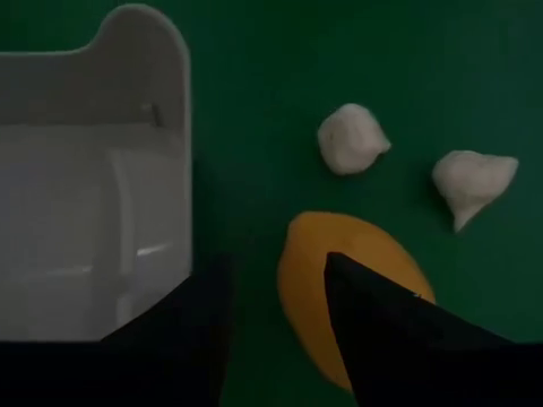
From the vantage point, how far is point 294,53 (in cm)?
20.9

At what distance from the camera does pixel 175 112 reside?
16.9 cm

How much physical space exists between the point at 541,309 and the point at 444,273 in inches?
2.04

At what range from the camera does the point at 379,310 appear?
0.237 feet

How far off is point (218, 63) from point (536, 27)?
195 millimetres

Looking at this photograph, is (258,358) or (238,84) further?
(238,84)

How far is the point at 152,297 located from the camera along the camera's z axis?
16.6 centimetres

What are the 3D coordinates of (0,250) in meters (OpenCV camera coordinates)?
(-0.126, 0.022, 0.162)

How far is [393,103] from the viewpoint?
0.21 metres

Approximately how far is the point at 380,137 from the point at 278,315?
97 millimetres

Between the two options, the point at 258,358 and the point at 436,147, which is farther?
the point at 436,147

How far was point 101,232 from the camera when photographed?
0.557ft

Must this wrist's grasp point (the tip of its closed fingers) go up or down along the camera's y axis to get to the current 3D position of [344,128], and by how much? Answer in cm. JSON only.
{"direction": "up", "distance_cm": 5.4}

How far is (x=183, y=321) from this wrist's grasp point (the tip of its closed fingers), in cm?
4.9

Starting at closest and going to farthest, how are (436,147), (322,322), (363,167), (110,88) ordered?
1. (322,322)
2. (110,88)
3. (363,167)
4. (436,147)

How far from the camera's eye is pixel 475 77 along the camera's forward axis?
0.22 metres

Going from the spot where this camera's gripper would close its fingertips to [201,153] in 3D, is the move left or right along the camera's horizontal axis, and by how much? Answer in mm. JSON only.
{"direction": "left", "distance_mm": 40}

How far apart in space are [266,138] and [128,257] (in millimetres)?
92

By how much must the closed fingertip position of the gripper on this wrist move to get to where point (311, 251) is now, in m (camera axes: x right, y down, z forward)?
(0.011, -0.001, 0.028)

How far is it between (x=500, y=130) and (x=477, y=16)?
7.5cm

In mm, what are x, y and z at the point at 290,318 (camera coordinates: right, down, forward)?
(7, 46, 146)

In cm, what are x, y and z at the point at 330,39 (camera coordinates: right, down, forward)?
(3.4, -9.5, 21.5)

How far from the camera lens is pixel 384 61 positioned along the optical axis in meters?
0.21

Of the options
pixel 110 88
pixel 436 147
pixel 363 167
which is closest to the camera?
pixel 110 88

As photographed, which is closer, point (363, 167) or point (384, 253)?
point (384, 253)

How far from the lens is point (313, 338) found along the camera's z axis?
137 mm

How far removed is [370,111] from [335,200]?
5.6cm
